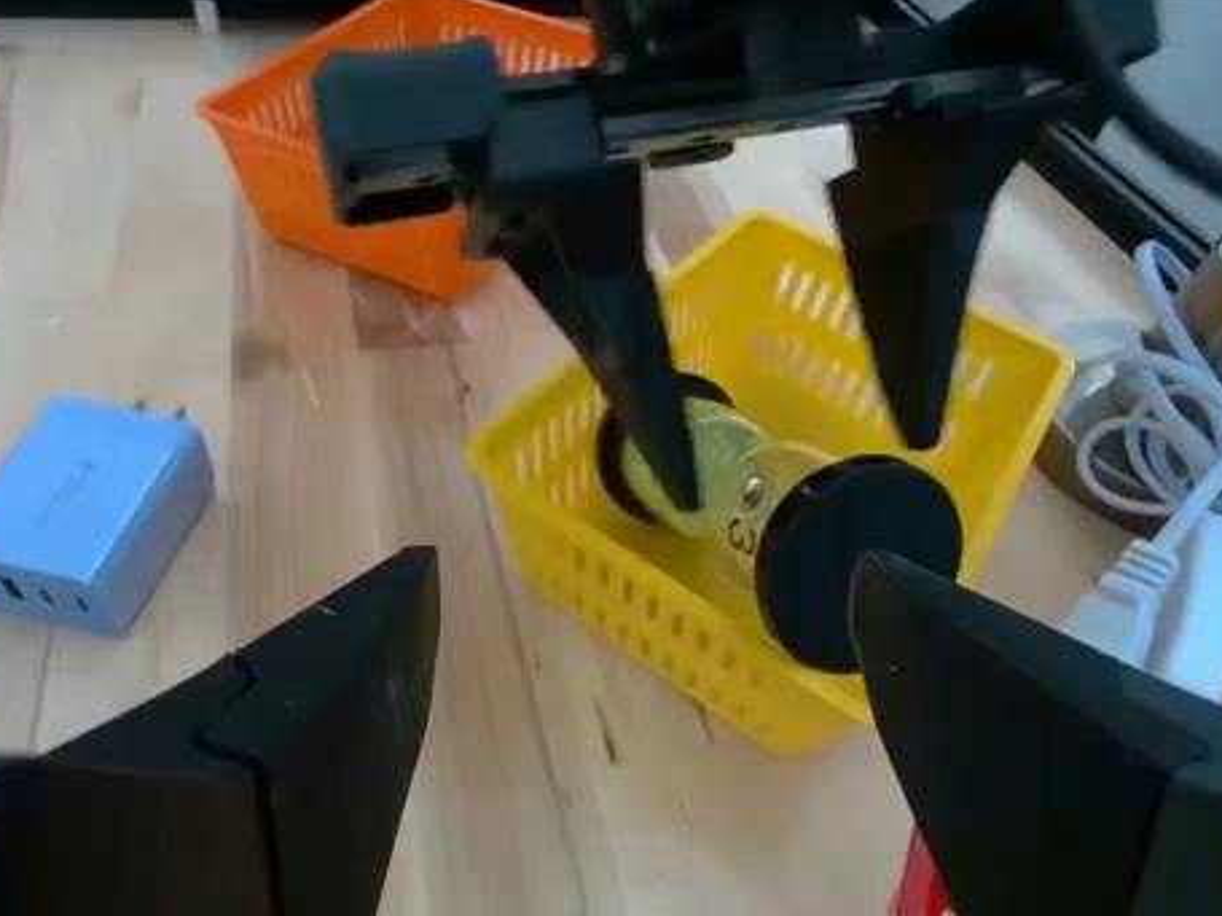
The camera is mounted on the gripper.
Prompt: Is a finger opening of 0.021m wide enough for the light-blue charger block seen at (76, 511)?
Response: nope

Prompt: Horizontal direction for moving the yellow-green sand hourglass to the light-blue charger block seen at (76, 511)? (left/right)
Response: left

